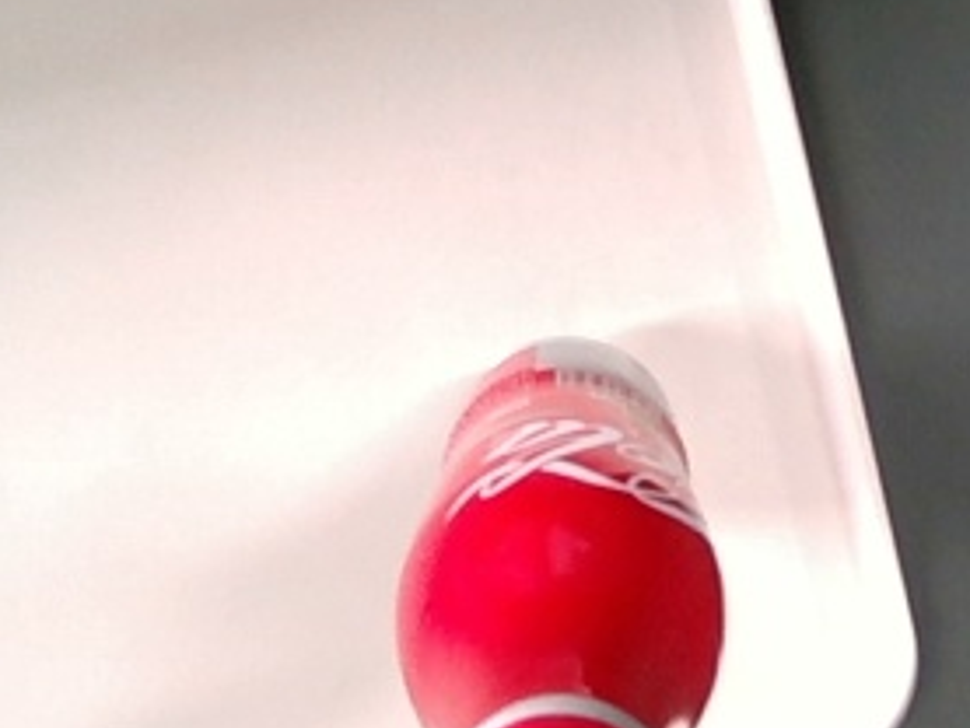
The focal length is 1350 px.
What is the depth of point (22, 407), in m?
0.36
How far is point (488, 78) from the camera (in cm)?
34.0
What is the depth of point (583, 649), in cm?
17.7
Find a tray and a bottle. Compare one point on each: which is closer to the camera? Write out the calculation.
Tray: at (8, 285), depth ≈ 35.3 cm
Bottle: at (562, 579), depth ≈ 18.5 cm
Comparison: 18.5 < 35.3
Closer to the camera: bottle
